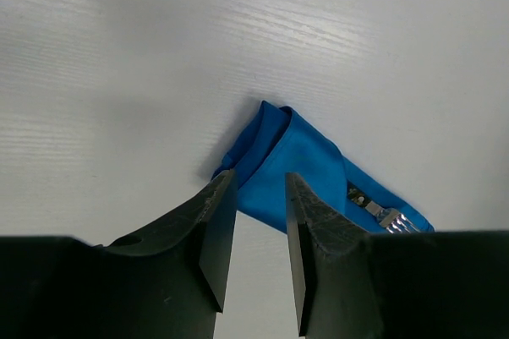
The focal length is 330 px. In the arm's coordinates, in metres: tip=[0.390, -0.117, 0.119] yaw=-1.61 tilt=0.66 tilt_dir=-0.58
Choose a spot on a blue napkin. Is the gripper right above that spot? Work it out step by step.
Blue napkin: pixel (279, 144)
Spot straight below the gripper: (212, 118)
Offset right in the picture ≈ 0.041 m
Offset up in the picture ≈ -0.015 m
Picture right, in the arm's axes = (cos(yaw), sin(yaw)) = (cos(-1.61), sin(-1.61)) = (-0.039, -0.999)
Picture up, in the arm's axes = (-sin(yaw), cos(yaw)) = (0.999, -0.039)
Move = offset right × picture right + offset up × picture up = 0.041 × (-0.039, -0.999) + (-0.015) × (0.999, -0.039) = (-0.017, -0.040) m
Target = tip + move = (0.390, -0.117) + (-0.017, -0.040) = (0.373, -0.157) m
Distance to move = √((-0.017)² + (-0.040)²) = 0.043 m
Lined up (within 0.02 m)? 0.043 ≥ 0.02, so no
